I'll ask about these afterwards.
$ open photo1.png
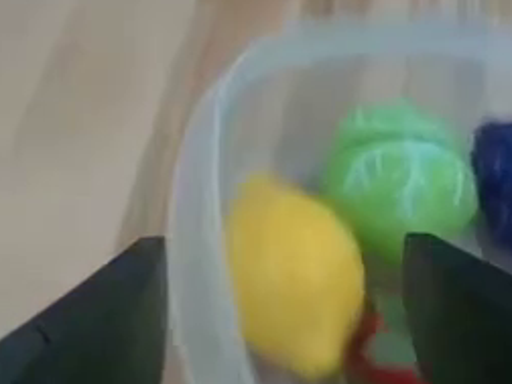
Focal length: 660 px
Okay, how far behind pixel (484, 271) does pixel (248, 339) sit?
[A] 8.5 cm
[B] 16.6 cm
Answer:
A
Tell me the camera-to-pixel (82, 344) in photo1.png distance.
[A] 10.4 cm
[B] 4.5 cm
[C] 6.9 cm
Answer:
C
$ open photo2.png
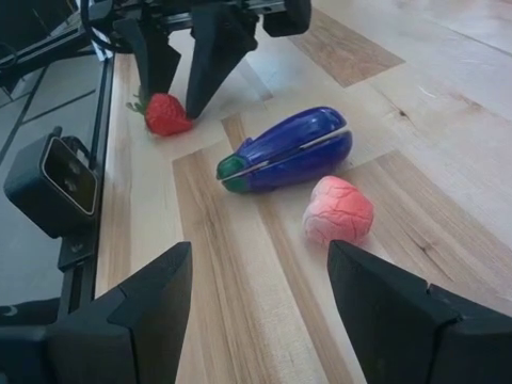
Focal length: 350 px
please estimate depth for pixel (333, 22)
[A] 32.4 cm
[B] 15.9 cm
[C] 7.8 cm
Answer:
A
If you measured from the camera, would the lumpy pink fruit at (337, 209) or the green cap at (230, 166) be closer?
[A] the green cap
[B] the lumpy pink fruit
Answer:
B
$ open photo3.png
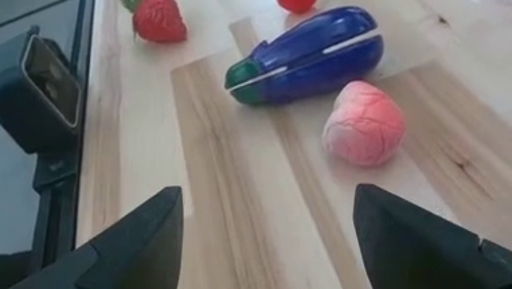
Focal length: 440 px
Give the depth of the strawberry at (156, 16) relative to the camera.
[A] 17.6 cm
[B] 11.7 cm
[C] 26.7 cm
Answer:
C
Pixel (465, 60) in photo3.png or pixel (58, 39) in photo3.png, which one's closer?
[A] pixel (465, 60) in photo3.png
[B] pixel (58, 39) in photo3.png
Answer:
A
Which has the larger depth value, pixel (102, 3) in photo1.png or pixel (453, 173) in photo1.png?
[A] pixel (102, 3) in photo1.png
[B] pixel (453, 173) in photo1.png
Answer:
A
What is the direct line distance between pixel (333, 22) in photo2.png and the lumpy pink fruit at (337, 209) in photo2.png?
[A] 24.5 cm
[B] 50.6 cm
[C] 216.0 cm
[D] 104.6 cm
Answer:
A
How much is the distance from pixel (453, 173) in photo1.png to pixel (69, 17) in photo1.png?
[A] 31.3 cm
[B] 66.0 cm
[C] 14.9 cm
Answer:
C
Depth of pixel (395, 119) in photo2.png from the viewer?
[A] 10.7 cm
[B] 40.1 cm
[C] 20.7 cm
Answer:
C
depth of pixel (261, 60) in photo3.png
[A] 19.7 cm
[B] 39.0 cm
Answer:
A
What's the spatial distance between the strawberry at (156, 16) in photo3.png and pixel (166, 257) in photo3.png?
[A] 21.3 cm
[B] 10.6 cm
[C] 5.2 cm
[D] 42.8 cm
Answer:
A
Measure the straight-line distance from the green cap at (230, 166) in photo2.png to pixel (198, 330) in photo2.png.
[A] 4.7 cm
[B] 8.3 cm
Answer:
B
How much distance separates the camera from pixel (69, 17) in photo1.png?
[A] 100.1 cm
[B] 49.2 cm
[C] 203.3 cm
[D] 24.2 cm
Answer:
D
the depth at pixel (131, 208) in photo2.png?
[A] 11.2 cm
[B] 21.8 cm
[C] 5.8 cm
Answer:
B
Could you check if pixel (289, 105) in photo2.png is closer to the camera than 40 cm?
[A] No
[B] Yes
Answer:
B
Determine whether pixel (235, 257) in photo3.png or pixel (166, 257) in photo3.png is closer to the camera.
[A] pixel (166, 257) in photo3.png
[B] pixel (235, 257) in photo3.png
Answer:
A
